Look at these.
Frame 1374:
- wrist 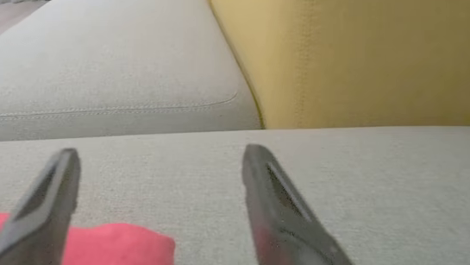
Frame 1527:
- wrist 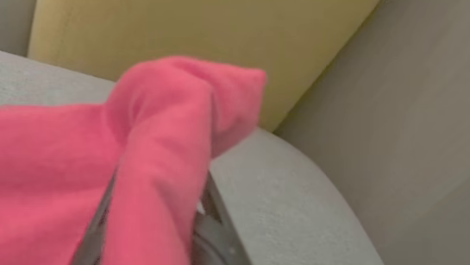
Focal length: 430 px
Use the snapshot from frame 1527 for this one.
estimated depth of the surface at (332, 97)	483 mm
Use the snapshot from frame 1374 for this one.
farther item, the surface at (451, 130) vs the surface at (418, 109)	The surface at (418, 109)
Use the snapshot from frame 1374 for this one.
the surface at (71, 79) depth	623 mm
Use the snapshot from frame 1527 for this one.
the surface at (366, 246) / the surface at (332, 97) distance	188 mm
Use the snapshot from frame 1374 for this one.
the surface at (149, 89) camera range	613 mm
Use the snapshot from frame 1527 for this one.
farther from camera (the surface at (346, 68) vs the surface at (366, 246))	The surface at (346, 68)
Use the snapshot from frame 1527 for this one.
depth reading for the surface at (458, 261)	443 mm
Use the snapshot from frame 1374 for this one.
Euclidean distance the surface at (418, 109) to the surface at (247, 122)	219 mm
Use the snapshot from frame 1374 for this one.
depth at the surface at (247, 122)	642 mm
